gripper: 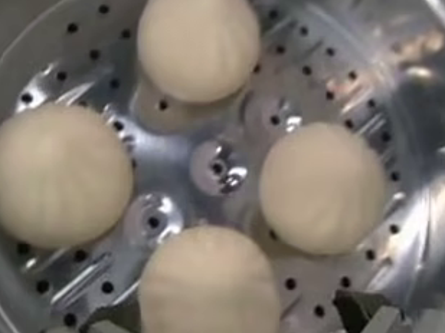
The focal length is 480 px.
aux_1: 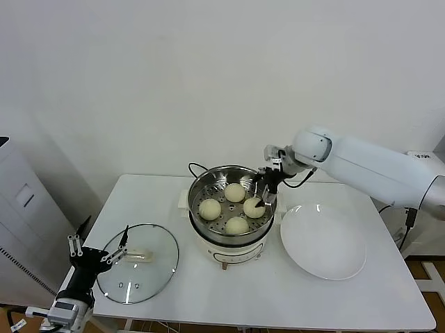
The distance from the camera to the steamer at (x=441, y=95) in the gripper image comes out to 28 cm.
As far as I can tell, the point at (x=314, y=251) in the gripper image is 26 cm from the camera.
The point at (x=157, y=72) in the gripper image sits 26 cm from the camera.
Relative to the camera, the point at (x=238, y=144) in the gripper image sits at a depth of 29 cm.
